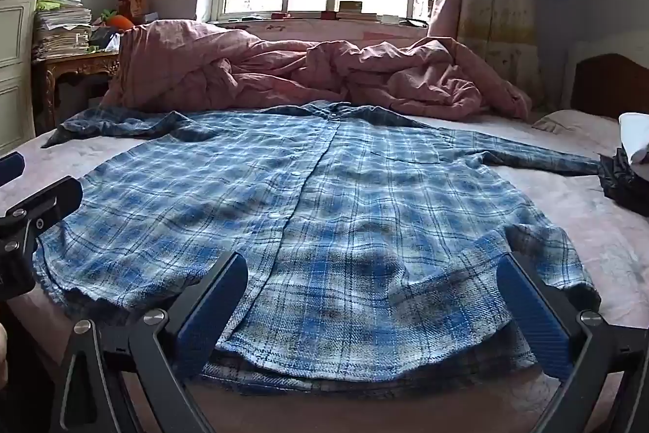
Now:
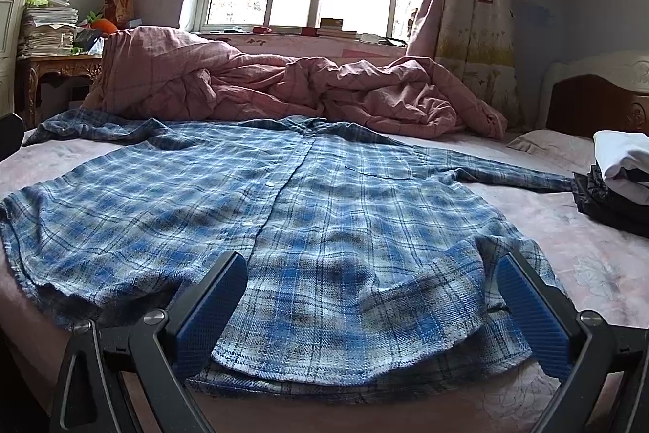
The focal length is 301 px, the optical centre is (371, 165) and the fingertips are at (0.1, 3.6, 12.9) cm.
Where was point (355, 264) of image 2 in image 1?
[384, 257]
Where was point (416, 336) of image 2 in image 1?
[445, 331]
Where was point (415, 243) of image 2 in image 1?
[443, 232]
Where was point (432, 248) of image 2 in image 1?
[461, 237]
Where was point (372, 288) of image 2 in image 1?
[401, 282]
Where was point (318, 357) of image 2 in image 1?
[348, 353]
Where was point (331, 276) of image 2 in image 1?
[360, 268]
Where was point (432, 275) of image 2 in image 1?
[462, 267]
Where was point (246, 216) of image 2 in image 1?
[273, 207]
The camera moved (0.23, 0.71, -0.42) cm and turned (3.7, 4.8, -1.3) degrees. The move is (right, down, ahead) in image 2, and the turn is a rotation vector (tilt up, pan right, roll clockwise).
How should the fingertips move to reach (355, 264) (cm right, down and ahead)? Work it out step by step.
Same point in image 1: (384, 257)
Lens distortion: too large to triangulate
Depth by eye ~ 20.7 cm
Right of the camera ~ -1.2 cm
Down from the camera ~ 7.1 cm
From the fingertips = (right, down, depth) - fingertips = (-1.2, 7.1, 20.7) - (0.1, 3.6, 12.9) = (-1.3, 3.5, 7.8) cm
Between the fingers? no
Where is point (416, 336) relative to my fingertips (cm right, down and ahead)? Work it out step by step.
Same point in image 1: (445, 331)
Lens distortion: significant, but it mostly cancels in the depth
Corrected for the turn = (445, 331) rotated by (-3.7, -4.8, 1.3) degrees = (417, 356)
Shift in y = 356 - 336 = 20 px
Pixels from centre = 356 - 165 = 191 px
Depth = (focal length * move down - pixels from centre * move ahead) / shift = (301 * 0.71 - 191 * (-0.42)) / 20 = (213.71 - (-80.22)) / 20 = 293.93 / 20 = 14.7 cm
Right of the camera ~ 2.5 cm
Down from the camera ~ 9.5 cm
From the fingertips = (right, down, depth) - fingertips = (2.5, 9.5, 14.7) - (0.1, 3.6, 12.9) = (2.4, 5.9, 1.8) cm
Between the fingers? no
